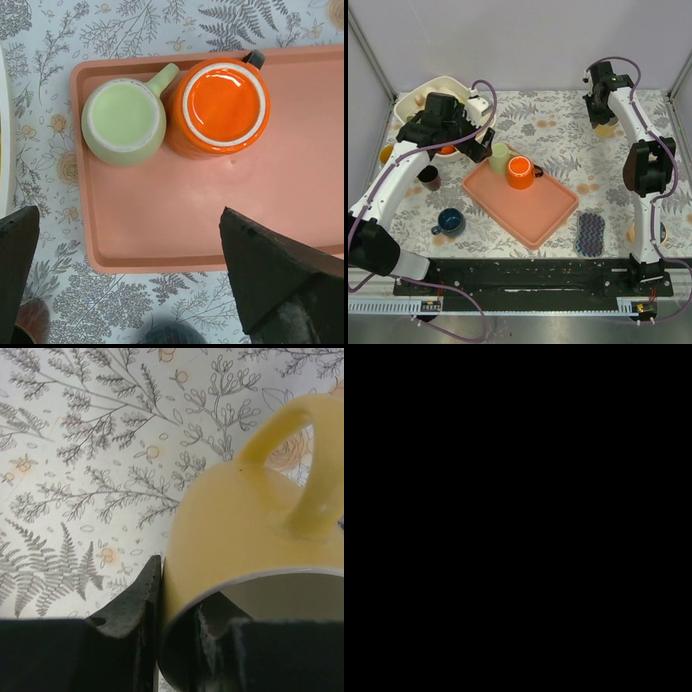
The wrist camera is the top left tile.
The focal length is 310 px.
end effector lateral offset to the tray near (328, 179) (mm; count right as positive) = 223
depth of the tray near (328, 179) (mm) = 344
